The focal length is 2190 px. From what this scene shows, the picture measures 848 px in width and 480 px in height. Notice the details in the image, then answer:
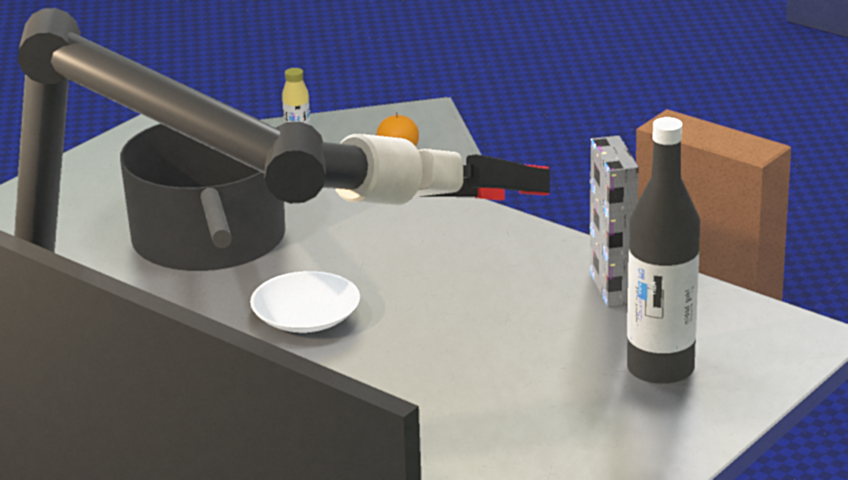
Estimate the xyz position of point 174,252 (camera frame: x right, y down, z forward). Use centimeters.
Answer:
(-30.3, 1.5, 266.5)

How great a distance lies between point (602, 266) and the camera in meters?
2.572

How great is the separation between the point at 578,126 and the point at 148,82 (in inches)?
113.68

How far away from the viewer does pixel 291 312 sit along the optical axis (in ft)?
8.444

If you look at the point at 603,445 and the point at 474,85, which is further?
the point at 474,85

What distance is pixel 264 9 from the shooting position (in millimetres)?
5404

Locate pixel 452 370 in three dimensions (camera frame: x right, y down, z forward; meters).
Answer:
(0.032, 0.146, 2.461)

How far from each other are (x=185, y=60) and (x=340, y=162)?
328.5 centimetres

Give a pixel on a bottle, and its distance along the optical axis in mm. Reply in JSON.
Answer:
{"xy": [663, 268], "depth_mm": 2354}

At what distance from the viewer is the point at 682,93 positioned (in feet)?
16.139

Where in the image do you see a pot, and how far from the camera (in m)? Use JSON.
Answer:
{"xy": [187, 213], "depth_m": 2.632}

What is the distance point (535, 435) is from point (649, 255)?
22.8 centimetres

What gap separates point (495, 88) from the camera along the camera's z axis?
195.67 inches

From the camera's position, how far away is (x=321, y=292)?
2.602 m

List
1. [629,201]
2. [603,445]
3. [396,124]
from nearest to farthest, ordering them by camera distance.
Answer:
[603,445] → [629,201] → [396,124]

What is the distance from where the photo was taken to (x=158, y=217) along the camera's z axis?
264.8 centimetres

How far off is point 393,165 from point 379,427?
0.922ft

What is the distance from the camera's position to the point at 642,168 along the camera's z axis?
393.3cm

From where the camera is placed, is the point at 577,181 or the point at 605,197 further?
the point at 577,181
